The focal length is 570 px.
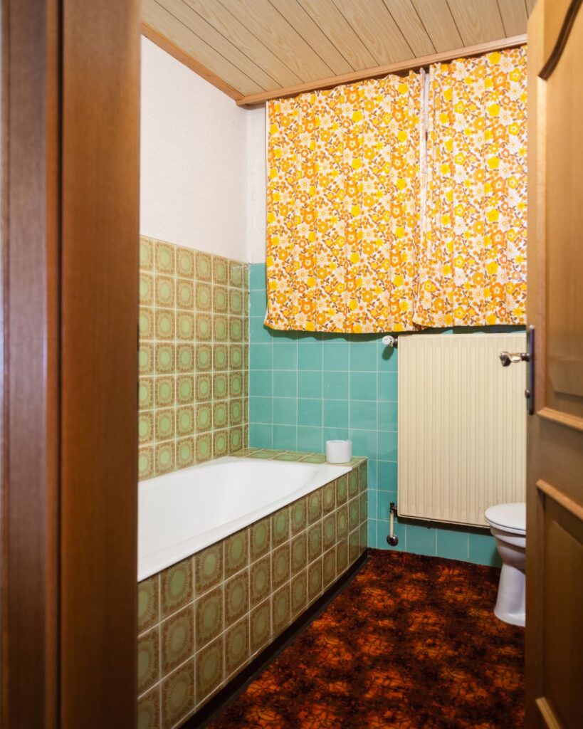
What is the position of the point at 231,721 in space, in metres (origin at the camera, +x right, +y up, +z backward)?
(-0.17, -1.04, -1.66)

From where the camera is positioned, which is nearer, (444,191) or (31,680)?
(31,680)

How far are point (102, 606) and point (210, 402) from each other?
228cm

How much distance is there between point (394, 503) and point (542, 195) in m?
2.09

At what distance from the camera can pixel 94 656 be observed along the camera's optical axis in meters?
0.77

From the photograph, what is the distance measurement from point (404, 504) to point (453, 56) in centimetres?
219

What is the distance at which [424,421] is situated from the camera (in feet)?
9.32

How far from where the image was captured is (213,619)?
1.70m

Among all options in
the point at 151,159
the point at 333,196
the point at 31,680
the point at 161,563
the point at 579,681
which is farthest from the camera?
the point at 333,196

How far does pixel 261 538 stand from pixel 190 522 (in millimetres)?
815

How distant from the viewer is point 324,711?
5.60 ft

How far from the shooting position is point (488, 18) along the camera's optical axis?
2.42m

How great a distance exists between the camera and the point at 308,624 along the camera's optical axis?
228 cm

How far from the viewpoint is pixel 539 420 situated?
125cm

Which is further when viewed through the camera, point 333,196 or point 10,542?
point 333,196

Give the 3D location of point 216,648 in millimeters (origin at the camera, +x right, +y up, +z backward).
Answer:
(-225, -847, -1704)

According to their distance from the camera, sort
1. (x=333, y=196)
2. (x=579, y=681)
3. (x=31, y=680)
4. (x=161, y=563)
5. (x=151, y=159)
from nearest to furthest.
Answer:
(x=31, y=680) < (x=579, y=681) < (x=161, y=563) < (x=151, y=159) < (x=333, y=196)

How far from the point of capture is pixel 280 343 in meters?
3.32

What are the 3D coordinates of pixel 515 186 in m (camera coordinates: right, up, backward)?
(1.04, 0.83, -2.65)

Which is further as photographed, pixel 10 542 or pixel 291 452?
pixel 291 452

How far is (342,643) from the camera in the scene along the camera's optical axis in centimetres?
212

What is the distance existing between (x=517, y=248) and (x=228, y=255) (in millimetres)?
1502

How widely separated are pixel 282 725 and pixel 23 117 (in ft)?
5.47
